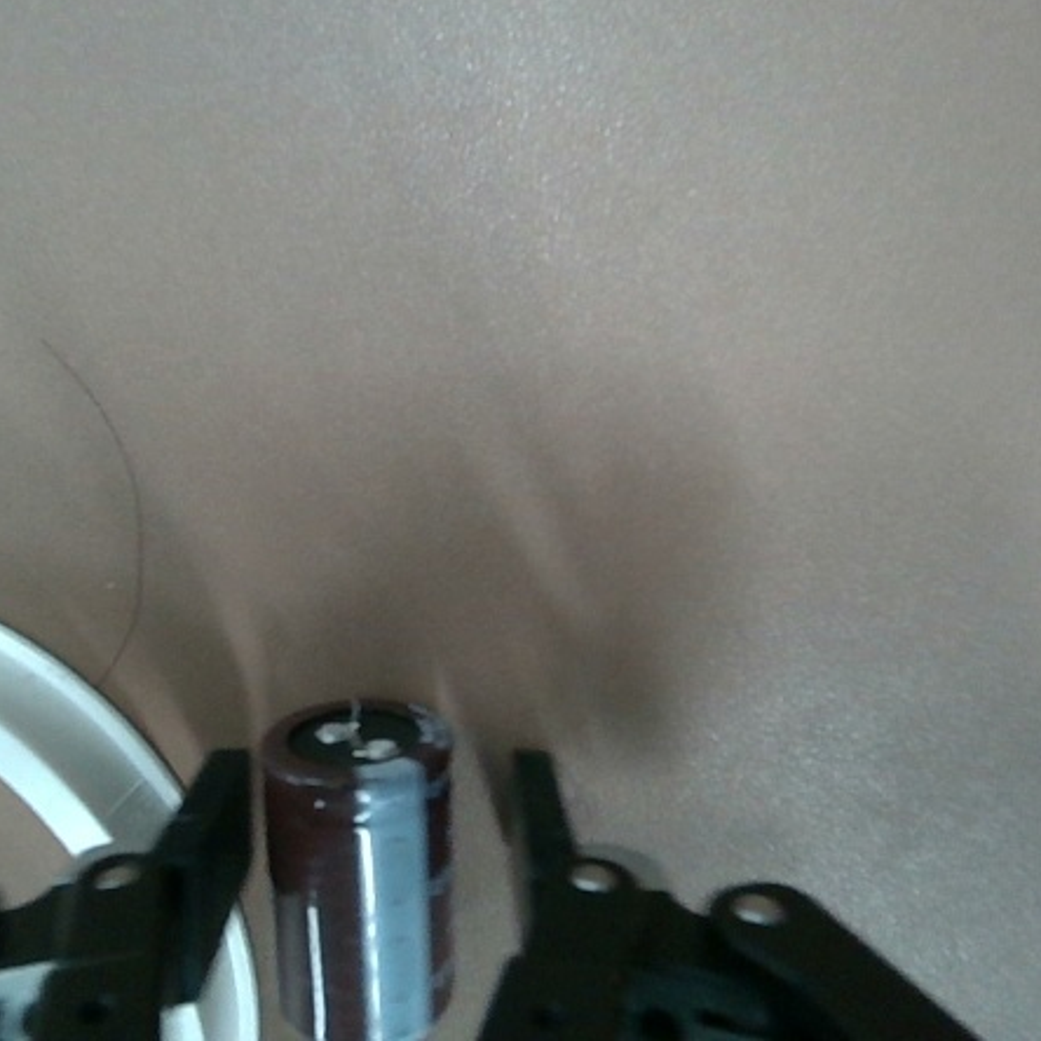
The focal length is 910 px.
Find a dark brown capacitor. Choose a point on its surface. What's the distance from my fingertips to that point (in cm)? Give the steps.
Where the fingertips would meet: pixel (377, 831), depth ~ 16.4 cm
Dark brown capacitor: pixel (357, 866), depth ~ 12.8 cm
Ahead = object depth - fingertip depth = 12.8 - 16.4 = -3.6 cm
Right of the fingertips ~ -0.1 cm
Down from the fingertips ~ -0.9 cm
Total distance = sqrt(ahead**2 + right**2 + down**2) = sqrt((-3.6)**2 + (-0.1)**2 + (-0.9)**2) = 3.7 cm
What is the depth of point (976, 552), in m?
0.14
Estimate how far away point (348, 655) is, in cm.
15.5
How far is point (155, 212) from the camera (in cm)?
14.8
